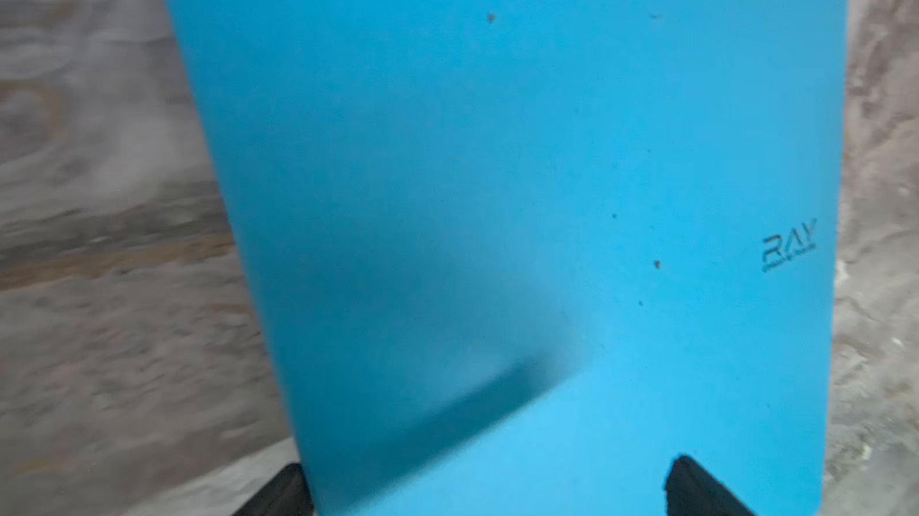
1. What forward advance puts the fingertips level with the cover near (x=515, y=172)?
Around 3.8cm
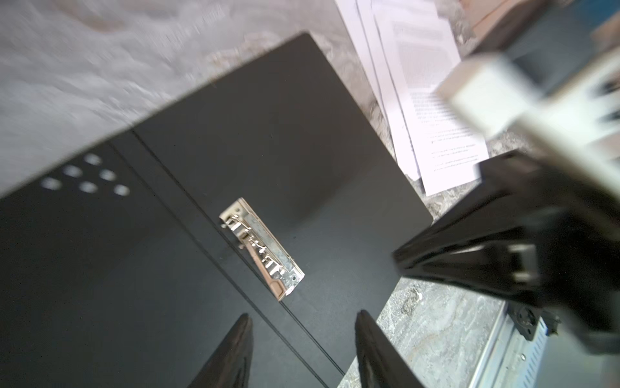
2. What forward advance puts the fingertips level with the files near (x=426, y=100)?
Around 33.5cm
